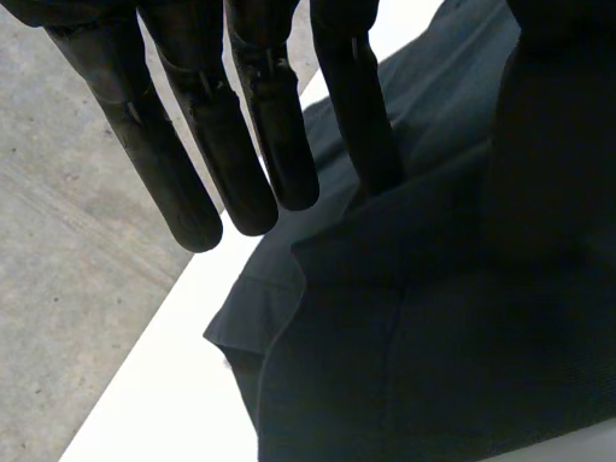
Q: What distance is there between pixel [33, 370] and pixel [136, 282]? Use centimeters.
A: 12.6 cm
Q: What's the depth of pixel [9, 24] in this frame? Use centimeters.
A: 50.6 cm
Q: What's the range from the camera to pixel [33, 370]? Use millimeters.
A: 443 mm
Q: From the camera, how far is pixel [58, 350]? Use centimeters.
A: 45.9 cm
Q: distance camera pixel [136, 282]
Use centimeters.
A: 51.6 cm
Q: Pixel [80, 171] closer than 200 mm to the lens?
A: no
